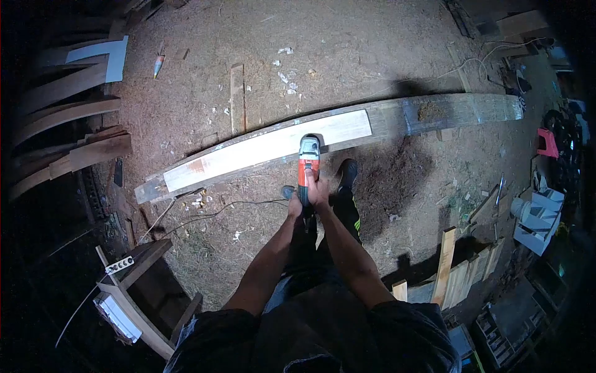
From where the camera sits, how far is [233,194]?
1228 mm

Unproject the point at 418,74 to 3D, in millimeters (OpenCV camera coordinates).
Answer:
(775, -754, 939)

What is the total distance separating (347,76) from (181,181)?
1.06 metres

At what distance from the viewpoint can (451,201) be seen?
122.2 centimetres

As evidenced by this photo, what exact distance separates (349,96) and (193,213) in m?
1.36

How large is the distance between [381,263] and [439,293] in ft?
1.86

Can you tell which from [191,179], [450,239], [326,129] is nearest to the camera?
[326,129]

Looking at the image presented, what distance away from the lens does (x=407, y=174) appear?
1172mm

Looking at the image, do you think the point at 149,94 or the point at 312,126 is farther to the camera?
the point at 149,94

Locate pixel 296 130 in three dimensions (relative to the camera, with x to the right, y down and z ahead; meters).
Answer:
(-0.020, -0.193, 0.624)

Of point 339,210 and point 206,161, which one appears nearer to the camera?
point 206,161

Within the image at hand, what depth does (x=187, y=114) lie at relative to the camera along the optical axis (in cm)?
108.9

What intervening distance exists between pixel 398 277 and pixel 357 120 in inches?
59.71

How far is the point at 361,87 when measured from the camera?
1.02 meters

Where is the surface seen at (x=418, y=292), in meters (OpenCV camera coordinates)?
(0.806, 0.726, 1.011)

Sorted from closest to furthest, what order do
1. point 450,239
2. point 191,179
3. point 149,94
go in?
point 191,179 → point 450,239 → point 149,94

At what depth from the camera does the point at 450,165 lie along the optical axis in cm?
114.2

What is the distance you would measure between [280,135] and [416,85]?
1017 millimetres

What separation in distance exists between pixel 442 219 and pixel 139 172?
259.0 centimetres

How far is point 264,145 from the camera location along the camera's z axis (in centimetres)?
65.9

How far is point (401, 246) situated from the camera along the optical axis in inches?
52.90

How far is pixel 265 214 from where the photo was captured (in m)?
1.30

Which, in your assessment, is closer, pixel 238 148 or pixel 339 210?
pixel 238 148
